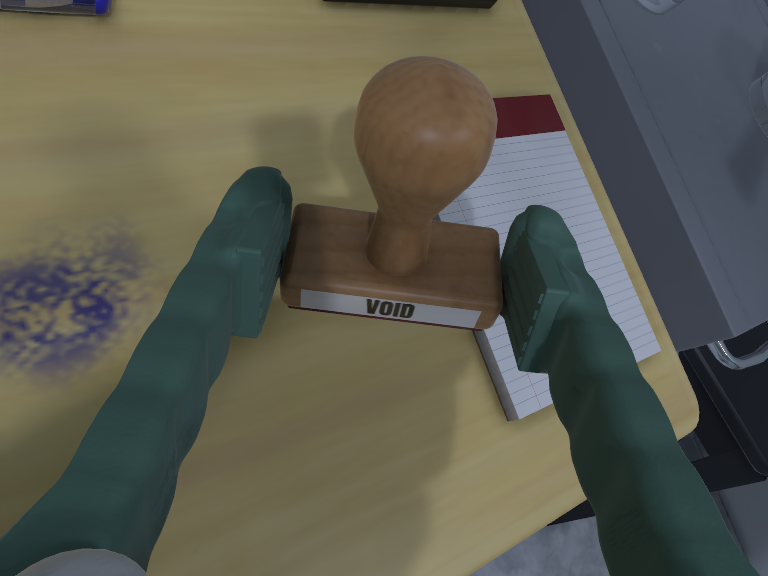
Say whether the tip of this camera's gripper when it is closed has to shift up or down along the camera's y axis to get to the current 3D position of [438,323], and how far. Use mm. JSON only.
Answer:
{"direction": "down", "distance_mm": 23}

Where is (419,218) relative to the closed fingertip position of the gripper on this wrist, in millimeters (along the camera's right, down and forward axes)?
(5, -3, -30)

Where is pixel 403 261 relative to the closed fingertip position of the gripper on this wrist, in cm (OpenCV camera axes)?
(0.2, 0.6, -1.3)

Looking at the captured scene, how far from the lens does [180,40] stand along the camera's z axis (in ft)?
0.793

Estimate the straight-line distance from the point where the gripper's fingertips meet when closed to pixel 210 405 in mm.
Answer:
85

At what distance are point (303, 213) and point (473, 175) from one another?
6.1cm

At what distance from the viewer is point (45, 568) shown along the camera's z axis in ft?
0.225

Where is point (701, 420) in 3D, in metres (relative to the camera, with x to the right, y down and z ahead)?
(0.454, 0.189, 0.875)

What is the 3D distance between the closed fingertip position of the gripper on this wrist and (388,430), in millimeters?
88

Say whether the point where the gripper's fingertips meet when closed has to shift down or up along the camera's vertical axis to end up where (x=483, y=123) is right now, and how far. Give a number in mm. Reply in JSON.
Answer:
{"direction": "up", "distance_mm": 20}

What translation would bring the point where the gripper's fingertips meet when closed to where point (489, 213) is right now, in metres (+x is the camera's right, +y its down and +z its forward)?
(0.045, -0.021, 0.107)

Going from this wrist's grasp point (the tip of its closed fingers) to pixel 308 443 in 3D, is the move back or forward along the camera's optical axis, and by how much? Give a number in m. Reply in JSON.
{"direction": "forward", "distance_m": 0.040}

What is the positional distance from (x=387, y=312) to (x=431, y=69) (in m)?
0.071

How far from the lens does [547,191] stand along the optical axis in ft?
1.009

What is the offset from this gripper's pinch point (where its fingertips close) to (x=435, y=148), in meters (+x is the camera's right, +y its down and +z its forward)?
(0.007, -0.015, -0.054)

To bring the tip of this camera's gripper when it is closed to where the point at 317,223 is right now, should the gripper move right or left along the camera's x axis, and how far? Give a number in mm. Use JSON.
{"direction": "left", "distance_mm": 23}

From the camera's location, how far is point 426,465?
23.6 cm

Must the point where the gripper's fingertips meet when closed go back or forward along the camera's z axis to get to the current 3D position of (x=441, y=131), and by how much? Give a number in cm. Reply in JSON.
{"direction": "back", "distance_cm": 5.5}

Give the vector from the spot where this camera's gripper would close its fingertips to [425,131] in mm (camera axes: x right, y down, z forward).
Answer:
(5, -18, -55)
